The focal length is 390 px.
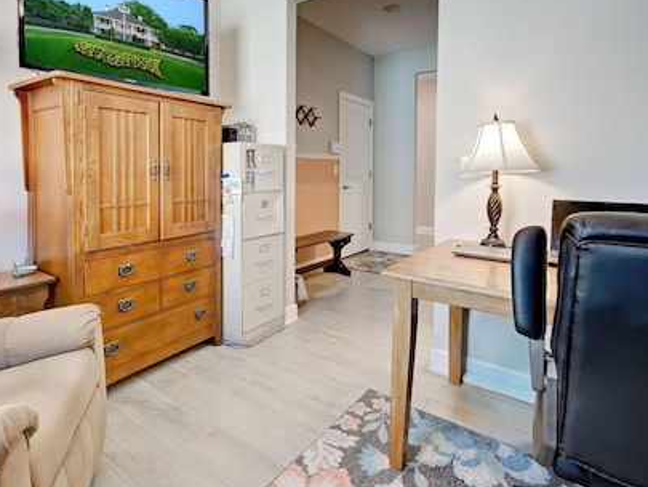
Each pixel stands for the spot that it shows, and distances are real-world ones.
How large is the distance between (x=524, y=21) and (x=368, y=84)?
11.6 ft

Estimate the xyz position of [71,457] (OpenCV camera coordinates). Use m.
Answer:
(-0.75, 0.63, 1.13)

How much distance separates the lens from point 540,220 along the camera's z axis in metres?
2.06

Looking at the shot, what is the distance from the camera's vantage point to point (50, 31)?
184cm

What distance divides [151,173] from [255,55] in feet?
4.53

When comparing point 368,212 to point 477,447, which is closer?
point 477,447

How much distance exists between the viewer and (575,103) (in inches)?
75.3

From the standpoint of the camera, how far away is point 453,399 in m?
2.15

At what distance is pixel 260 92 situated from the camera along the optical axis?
2803 millimetres

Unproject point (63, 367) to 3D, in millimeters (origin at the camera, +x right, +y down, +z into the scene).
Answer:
(-855, 400, 1212)

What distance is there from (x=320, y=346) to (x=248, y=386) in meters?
0.64

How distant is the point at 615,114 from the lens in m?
1.85

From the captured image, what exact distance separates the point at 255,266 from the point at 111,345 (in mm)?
976

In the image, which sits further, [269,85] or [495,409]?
[269,85]

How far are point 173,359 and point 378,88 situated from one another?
4498 millimetres

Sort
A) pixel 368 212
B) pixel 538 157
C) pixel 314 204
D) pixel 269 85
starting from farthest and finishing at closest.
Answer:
pixel 368 212 → pixel 314 204 → pixel 269 85 → pixel 538 157

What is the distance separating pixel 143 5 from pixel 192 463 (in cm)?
248

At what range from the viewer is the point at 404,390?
159 centimetres

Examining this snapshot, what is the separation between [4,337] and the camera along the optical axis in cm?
125

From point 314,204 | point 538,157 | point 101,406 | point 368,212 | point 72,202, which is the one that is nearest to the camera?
point 101,406

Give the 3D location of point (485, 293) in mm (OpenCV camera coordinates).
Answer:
(515, 154, 1399)

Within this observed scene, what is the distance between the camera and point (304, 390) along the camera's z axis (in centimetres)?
211

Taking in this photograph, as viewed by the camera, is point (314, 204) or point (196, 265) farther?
point (314, 204)
